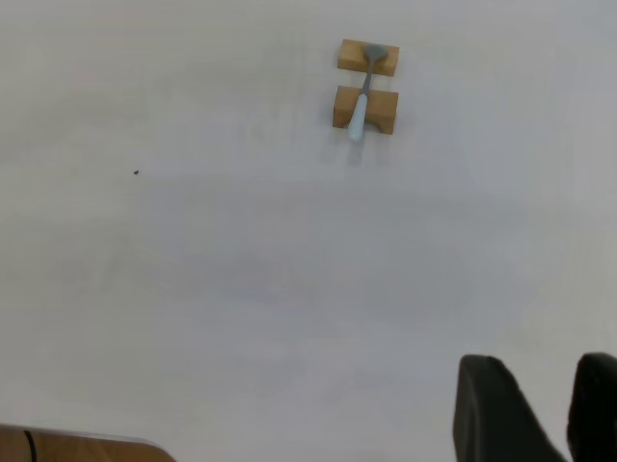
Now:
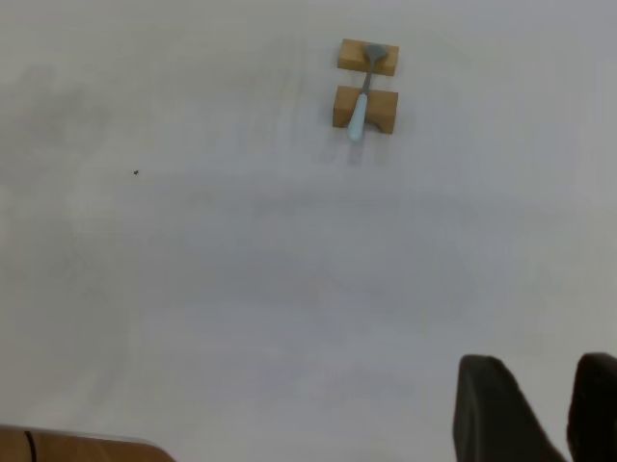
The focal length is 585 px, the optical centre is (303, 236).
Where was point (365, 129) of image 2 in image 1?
[365, 129]
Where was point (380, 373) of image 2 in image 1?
[380, 373]
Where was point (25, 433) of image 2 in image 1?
[25, 433]
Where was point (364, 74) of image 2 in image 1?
[364, 74]
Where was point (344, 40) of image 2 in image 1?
[344, 41]
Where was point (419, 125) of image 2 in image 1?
[419, 126]
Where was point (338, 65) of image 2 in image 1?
[338, 66]
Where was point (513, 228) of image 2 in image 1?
[513, 228]
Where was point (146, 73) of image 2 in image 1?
[146, 73]
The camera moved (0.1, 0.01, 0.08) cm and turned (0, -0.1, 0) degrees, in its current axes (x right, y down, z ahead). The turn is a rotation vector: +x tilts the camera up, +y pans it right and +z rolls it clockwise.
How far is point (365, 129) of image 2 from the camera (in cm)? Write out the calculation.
Match in image 1: (365, 129)
Lens distortion: small
Without the rotation = (365, 129) rotated by (0, 0.1, 0) degrees = (366, 129)
Parallax in x = 366 - 365 = 1 px, too small to triangulate
Estimated depth ≈ 58.4 cm
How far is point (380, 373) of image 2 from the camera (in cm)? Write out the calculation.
Match in image 1: (380, 373)
Lens distortion: small
Without the rotation = (380, 373) rotated by (0, 0.1, 0) degrees = (381, 373)
Parallax in x = 381 - 380 = 1 px, too small to triangulate
Estimated depth ≈ 46.7 cm
